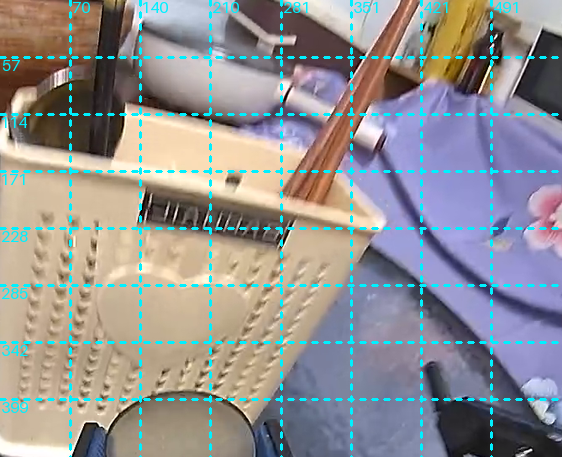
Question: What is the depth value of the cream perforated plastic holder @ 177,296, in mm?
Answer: 180

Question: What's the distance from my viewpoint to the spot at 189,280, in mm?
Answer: 180

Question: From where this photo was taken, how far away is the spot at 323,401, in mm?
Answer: 337

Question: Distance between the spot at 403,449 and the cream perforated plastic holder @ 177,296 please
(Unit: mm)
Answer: 227

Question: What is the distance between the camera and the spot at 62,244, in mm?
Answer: 157

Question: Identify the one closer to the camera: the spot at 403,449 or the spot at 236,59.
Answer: spot at 403,449

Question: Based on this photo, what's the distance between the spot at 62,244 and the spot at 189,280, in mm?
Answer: 47

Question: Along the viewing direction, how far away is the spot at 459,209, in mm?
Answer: 893

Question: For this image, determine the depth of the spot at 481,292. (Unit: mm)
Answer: 780

